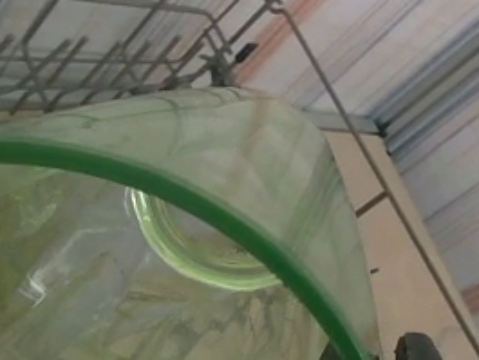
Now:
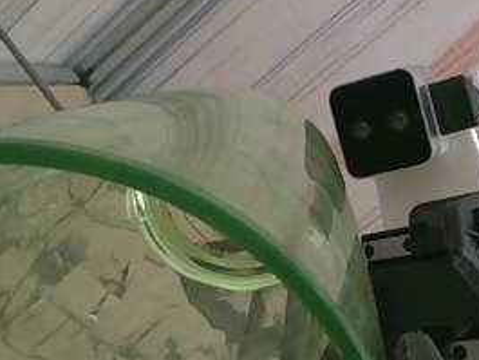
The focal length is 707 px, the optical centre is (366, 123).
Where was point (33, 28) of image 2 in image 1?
[348, 85]
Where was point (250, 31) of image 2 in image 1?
out of view
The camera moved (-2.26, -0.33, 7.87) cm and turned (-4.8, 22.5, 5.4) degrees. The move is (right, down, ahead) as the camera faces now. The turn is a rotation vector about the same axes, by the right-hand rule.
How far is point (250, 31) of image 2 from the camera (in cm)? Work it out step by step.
Match in image 1: out of view, so can't triangulate
Depth by eye ≈ 79.1 cm
